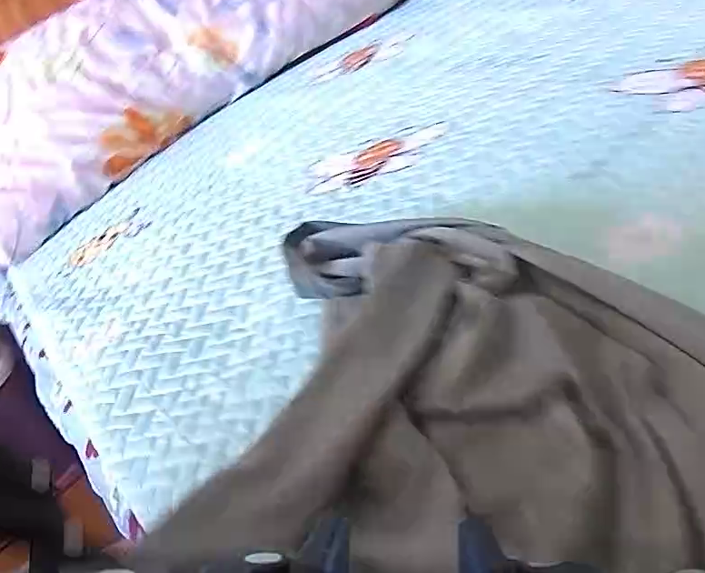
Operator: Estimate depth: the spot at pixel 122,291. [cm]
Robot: approximately 67 centimetres
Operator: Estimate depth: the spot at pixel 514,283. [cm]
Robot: approximately 34 centimetres
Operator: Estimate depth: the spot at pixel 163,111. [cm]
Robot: approximately 101 centimetres
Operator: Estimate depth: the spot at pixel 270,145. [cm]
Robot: approximately 83 centimetres
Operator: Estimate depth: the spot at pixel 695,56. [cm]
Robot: approximately 60 centimetres
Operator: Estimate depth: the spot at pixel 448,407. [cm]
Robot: approximately 28 centimetres
